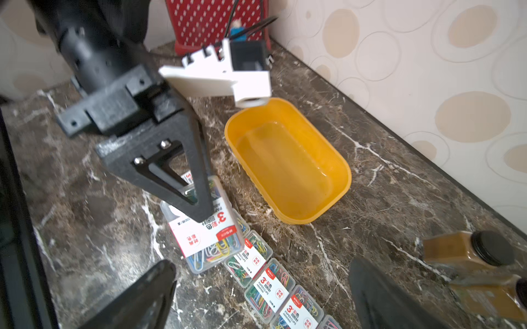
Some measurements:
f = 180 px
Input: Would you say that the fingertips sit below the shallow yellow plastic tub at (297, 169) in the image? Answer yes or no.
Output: Yes.
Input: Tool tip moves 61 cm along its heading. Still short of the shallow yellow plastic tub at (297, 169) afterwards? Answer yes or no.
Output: no
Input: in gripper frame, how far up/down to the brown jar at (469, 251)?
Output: In gripper coordinates, the vertical correction needed to align with the brown jar at (469, 251) is 13.7 cm down.
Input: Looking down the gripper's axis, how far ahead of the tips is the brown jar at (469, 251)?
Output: Approximately 12.4 cm.
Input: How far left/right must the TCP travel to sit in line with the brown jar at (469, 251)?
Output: Looks like 29.7 cm right.
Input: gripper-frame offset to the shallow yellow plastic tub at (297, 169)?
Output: Shift 7.2 cm right, 10.2 cm down and 29.1 cm forward.
